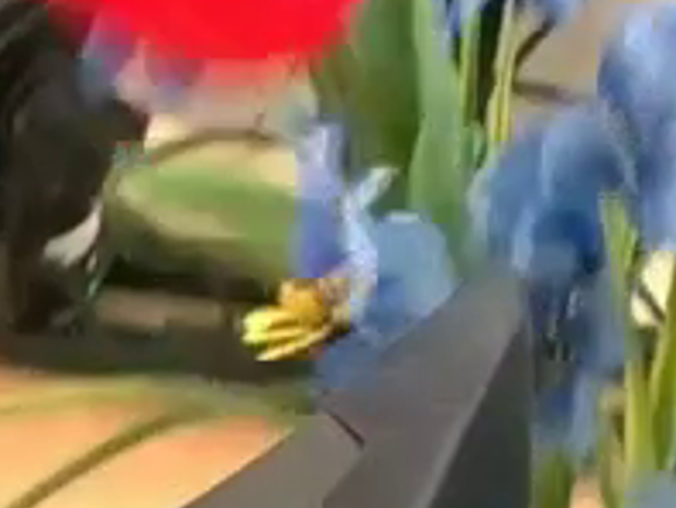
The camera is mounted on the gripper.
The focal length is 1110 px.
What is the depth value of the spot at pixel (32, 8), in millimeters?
393 millimeters
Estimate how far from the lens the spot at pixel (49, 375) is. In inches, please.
18.7 inches
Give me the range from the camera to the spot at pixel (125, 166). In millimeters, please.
443 millimeters
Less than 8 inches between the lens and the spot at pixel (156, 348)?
no
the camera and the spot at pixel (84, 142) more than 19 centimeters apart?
yes
